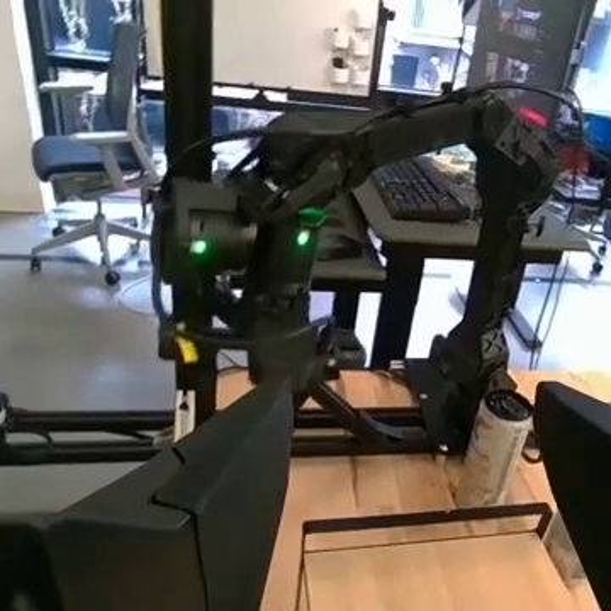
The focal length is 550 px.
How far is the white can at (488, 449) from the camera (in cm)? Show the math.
Actual size ≈ 5.5 cm
Edge pixels: (469, 443), (517, 459)
Size in the image = √((517 - 469)² + (459 - 443)²) = 51 px
Distance = focal length × actual size / size in the image = 550 × 5.5 / 51 = 59.3 cm
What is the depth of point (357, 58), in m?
2.999
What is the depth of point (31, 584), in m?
0.036
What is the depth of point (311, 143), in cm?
40.7
